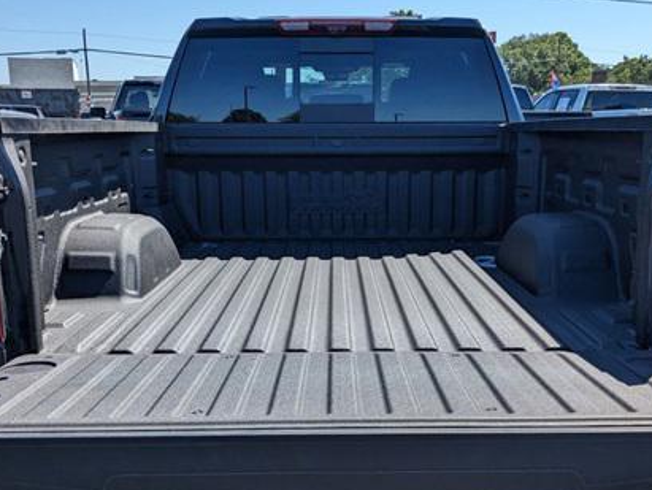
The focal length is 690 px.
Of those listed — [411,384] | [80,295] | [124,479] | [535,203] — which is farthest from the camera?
[535,203]

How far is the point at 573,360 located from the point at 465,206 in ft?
6.87

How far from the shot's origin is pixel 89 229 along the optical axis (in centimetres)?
310

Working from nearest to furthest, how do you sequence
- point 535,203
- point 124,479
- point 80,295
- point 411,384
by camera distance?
point 124,479 → point 411,384 → point 80,295 → point 535,203

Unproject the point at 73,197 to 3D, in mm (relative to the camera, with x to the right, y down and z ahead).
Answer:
(-1115, -209, 3093)

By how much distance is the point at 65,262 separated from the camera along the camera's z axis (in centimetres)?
300

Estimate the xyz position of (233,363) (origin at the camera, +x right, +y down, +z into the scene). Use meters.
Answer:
(-0.32, 0.41, 2.39)

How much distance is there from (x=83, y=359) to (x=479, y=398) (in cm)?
138

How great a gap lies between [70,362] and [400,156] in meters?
2.54

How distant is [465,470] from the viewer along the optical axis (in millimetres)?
1742

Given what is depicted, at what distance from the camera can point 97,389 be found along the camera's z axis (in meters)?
2.12

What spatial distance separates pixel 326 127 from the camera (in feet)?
14.2

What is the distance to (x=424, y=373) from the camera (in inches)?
89.3

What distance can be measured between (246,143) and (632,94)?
44.5 ft

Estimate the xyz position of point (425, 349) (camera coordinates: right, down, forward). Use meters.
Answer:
(0.37, 0.39, 2.55)

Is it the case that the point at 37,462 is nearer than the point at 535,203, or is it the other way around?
the point at 37,462

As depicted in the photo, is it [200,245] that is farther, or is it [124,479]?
[200,245]

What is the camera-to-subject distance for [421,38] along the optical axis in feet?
14.4

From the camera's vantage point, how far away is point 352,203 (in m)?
4.42

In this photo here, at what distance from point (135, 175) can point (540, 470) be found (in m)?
2.96

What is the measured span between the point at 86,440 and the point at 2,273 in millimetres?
922

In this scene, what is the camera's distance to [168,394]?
2087mm

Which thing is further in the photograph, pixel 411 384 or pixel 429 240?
pixel 429 240
